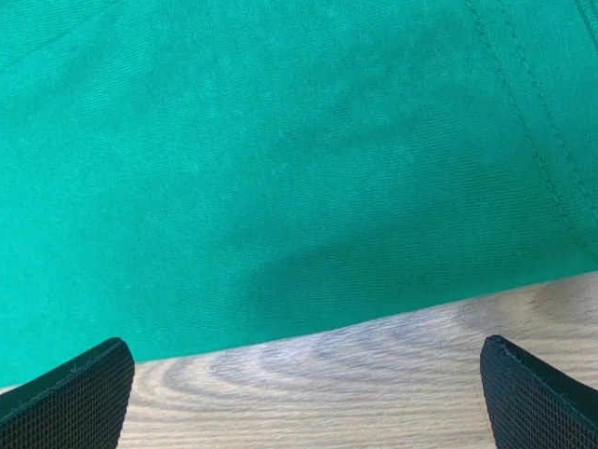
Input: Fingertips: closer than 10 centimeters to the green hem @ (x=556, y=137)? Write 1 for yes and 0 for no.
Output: 1
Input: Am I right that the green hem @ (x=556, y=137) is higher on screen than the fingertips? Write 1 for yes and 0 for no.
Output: 1
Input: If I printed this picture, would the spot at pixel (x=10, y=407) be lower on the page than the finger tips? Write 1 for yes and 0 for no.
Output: 1
